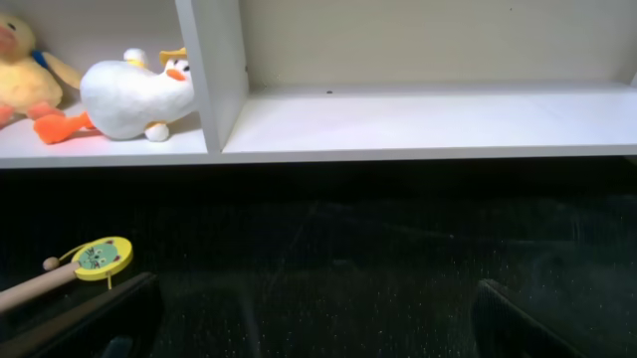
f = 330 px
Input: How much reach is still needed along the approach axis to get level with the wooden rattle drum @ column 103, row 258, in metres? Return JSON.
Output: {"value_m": 0.154}
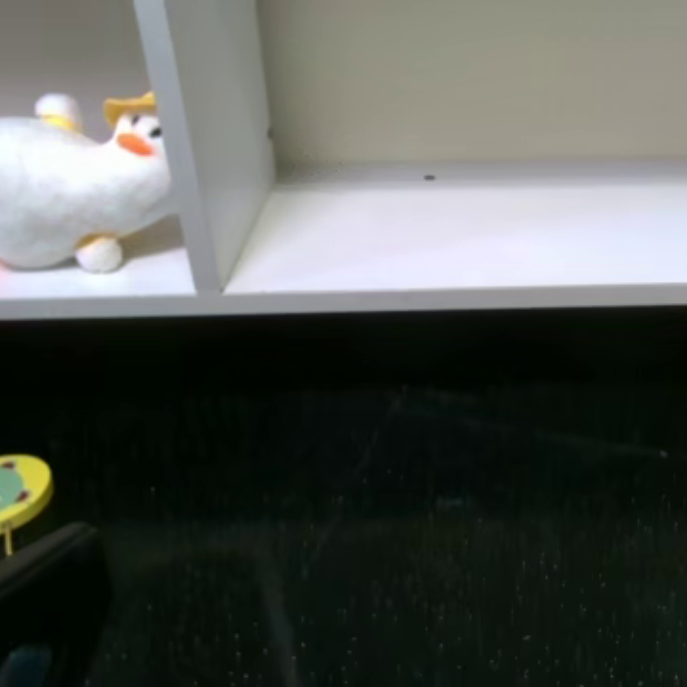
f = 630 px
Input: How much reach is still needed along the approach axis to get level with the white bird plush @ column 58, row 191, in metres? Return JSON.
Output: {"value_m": 0.235}
